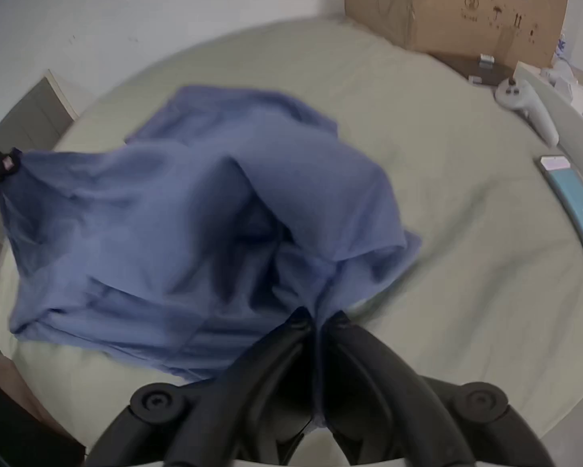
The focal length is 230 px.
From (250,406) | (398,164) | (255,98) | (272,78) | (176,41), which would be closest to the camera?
(250,406)

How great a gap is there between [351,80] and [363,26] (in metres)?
0.46

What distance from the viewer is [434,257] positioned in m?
0.14

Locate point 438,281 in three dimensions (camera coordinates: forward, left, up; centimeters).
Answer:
(12.7, -9.6, -3.4)

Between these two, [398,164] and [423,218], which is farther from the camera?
[398,164]

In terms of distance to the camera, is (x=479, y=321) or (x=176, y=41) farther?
(x=176, y=41)

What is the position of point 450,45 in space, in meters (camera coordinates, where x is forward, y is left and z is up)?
(0.289, -0.331, 0.401)

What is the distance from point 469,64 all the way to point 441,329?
19.87 inches

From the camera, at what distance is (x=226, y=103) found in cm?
27.5

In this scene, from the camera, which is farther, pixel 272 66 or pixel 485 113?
pixel 272 66

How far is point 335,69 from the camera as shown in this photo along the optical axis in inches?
11.74

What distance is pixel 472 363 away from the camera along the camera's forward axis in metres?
0.10

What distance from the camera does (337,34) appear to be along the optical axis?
1.409ft

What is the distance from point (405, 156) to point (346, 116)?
86 millimetres

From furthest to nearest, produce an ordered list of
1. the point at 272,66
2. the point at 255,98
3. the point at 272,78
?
the point at 272,66
the point at 272,78
the point at 255,98

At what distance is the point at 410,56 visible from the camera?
0.30 m

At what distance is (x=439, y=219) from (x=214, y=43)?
993mm

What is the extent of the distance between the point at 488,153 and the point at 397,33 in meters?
0.43

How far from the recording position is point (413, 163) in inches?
6.96

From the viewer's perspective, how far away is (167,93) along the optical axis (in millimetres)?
415

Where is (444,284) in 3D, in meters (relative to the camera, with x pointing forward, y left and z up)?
(0.125, -0.099, -0.036)

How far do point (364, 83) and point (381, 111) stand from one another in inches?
3.11

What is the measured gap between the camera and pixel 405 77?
0.26m
